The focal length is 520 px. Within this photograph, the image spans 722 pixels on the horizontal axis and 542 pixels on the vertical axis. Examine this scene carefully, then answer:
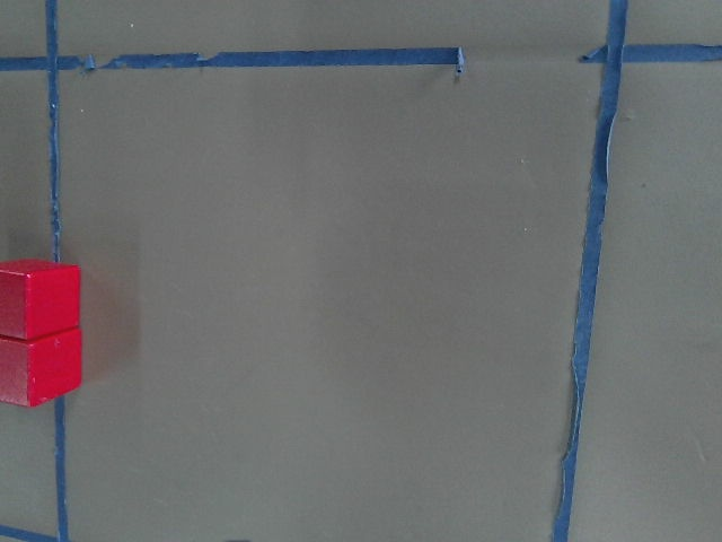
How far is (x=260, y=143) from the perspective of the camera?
36.7 centimetres

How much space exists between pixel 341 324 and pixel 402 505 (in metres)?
0.137

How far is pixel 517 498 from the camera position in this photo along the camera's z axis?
1.162 ft

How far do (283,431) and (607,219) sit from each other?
10.52 inches

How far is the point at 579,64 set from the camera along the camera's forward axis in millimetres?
316

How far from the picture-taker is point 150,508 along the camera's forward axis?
1.390 feet

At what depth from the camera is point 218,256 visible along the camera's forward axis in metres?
0.384

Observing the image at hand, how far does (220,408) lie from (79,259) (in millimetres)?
163

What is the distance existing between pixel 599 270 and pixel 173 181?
0.301 meters

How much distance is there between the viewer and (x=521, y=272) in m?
0.337

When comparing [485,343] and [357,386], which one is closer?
[485,343]

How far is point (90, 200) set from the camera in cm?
40.3

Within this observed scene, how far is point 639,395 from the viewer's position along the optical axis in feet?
1.080

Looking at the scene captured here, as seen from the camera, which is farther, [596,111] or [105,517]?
[105,517]

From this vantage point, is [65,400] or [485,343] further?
[65,400]

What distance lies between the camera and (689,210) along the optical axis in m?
0.311

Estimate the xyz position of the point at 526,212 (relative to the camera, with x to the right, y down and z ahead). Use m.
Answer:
(0.104, -0.036, 0.332)

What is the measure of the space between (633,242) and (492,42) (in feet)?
0.496

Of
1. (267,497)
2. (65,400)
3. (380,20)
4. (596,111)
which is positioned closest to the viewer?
(596,111)

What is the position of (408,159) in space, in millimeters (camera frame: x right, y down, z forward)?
(31, -72, 345)

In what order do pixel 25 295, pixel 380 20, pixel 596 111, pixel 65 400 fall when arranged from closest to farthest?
1. pixel 596 111
2. pixel 380 20
3. pixel 25 295
4. pixel 65 400

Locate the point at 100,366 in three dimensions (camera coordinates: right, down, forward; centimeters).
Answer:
(-21.0, 7.8, 41.9)

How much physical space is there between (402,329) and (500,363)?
2.71 inches
